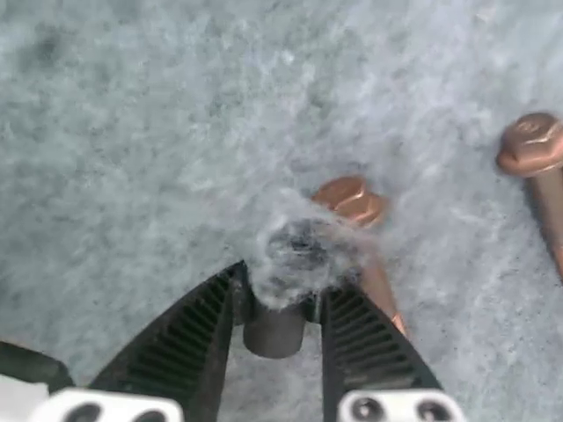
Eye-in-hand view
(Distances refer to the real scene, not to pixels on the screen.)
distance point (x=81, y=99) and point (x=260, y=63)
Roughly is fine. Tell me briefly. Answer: ~5 cm
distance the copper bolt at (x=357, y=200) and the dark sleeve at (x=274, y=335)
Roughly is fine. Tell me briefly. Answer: ~5 cm
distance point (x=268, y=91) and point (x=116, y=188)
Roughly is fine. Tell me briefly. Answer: ~5 cm
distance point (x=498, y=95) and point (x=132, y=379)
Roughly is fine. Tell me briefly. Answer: ~12 cm
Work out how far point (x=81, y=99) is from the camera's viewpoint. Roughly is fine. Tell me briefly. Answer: Somewhere near 10 cm.
